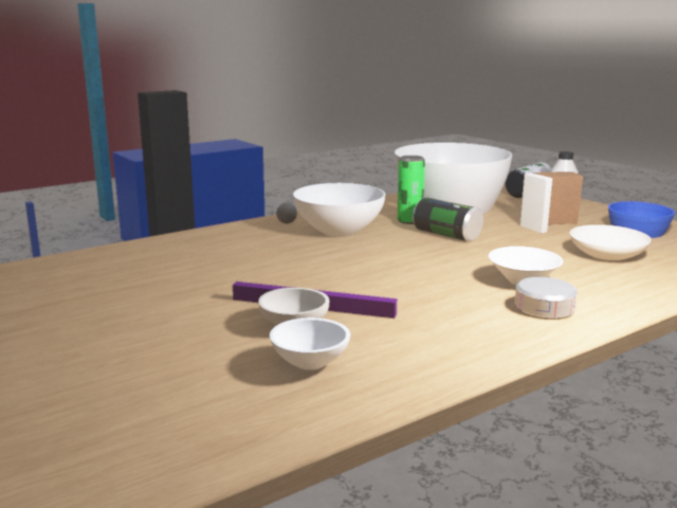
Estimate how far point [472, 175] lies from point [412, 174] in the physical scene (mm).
Approx. 129 millimetres.
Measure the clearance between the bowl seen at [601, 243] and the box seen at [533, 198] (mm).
Approx. 89 millimetres.
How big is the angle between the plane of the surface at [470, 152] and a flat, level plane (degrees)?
Approx. 82°.
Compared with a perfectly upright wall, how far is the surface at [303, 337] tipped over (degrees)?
Approx. 39°.
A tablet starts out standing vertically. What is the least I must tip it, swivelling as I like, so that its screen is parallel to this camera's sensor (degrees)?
Approx. 18°.
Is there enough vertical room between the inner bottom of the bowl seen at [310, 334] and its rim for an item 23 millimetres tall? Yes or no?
Yes.
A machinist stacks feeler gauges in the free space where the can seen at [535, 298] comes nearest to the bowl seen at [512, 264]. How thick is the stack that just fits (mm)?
Approx. 14 millimetres.
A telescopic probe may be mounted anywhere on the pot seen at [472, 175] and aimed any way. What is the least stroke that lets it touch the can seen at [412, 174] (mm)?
Approx. 9 millimetres.
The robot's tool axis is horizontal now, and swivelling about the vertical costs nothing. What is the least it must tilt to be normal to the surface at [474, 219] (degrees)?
Approx. 1°.
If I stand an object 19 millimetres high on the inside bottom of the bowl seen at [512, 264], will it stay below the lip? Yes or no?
Yes.
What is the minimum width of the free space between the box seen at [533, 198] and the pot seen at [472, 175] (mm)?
Approx. 75 millimetres.
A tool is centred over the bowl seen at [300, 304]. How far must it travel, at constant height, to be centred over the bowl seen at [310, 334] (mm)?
Approx. 120 millimetres.
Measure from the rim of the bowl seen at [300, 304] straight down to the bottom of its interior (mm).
Approx. 32 millimetres.
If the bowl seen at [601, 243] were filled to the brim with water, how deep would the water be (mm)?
Approx. 32 millimetres.
